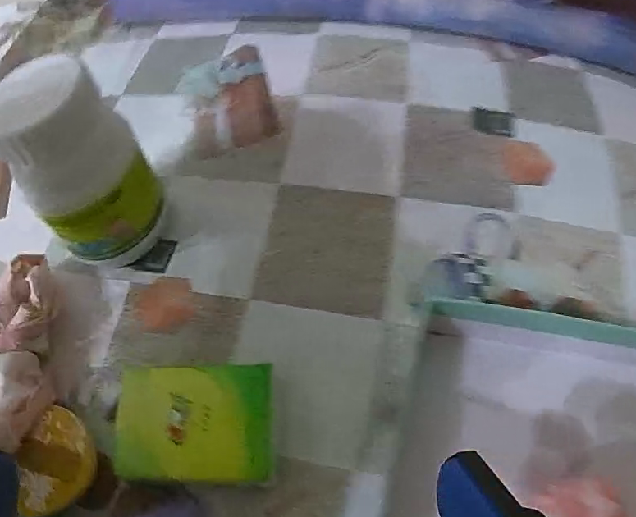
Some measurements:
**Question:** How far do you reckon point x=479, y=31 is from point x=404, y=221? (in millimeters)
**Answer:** 167 millimeters

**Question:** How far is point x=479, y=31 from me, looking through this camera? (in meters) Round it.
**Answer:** 0.31 meters

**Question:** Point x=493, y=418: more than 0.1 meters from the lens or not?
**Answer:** yes

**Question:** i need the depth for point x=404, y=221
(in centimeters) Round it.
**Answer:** 24 centimeters

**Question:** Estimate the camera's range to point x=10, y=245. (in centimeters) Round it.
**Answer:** 25 centimeters

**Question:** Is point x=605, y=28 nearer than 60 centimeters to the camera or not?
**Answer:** yes

